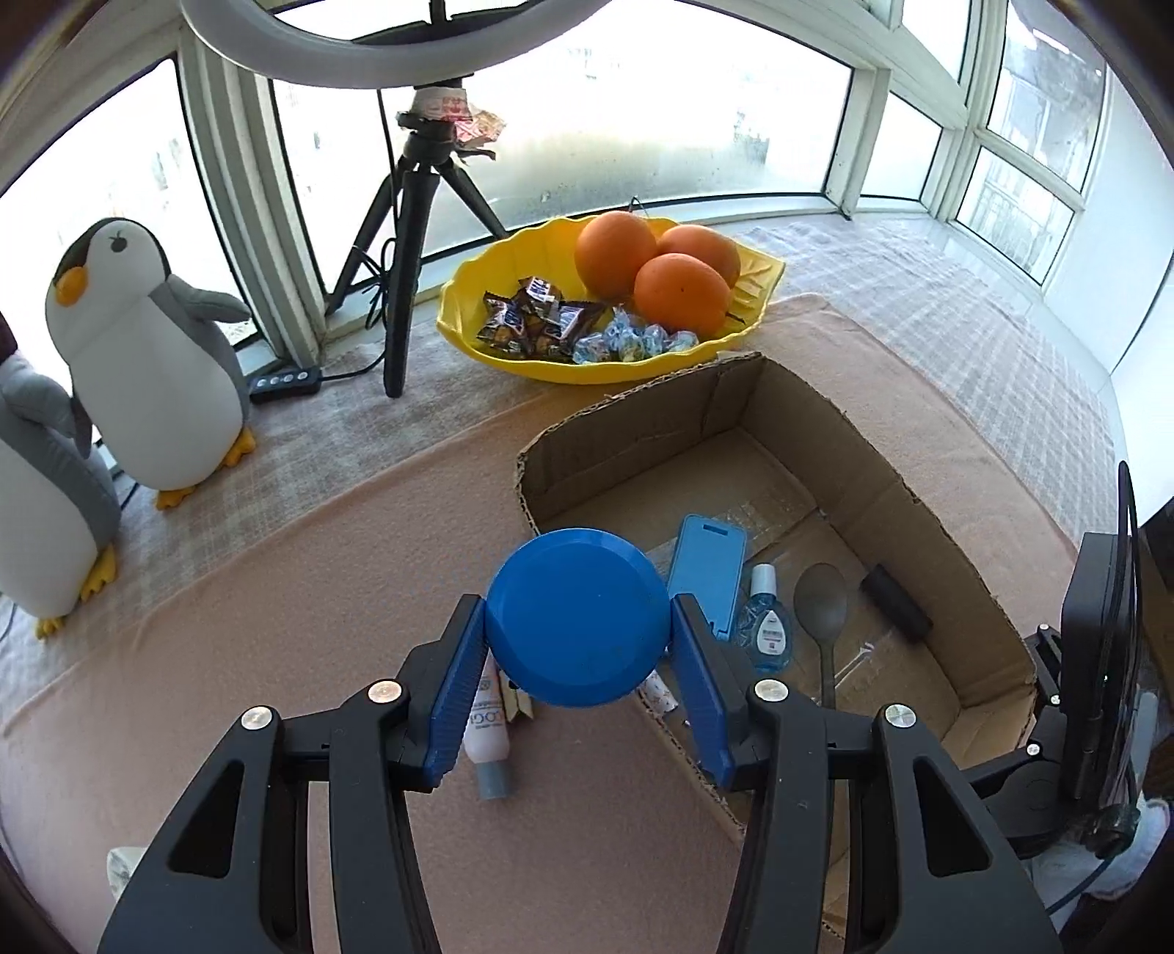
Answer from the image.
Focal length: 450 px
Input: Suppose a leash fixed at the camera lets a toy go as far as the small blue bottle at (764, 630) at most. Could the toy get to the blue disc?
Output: yes
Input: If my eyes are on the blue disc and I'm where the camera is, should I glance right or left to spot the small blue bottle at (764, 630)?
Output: right
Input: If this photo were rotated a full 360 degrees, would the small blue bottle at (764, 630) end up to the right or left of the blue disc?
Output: right
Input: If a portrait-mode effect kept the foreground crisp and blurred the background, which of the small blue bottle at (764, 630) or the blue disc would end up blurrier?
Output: the small blue bottle
